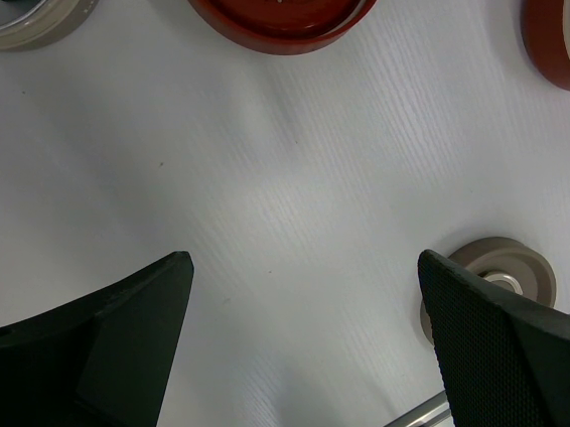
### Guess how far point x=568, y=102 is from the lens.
28.5 centimetres

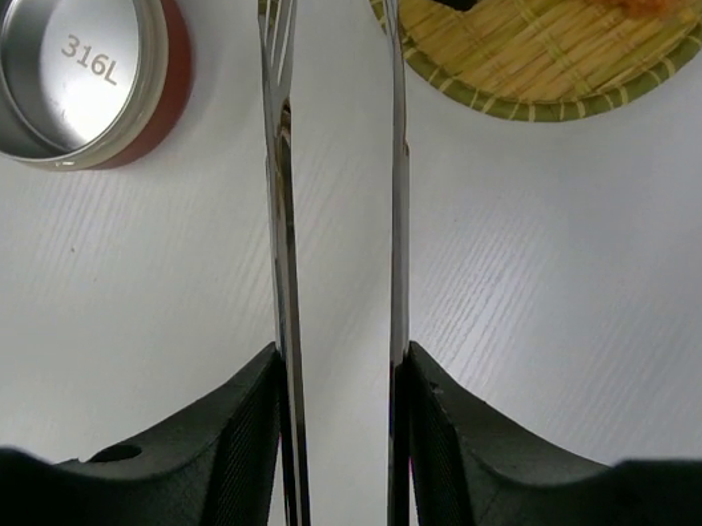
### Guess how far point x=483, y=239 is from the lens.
27.7 centimetres

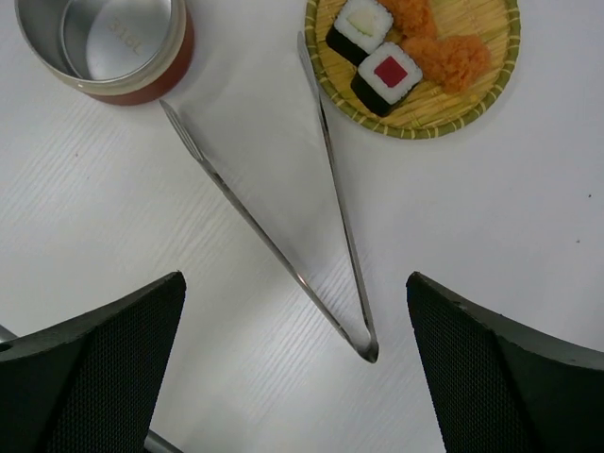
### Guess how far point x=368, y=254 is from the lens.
32.3 centimetres

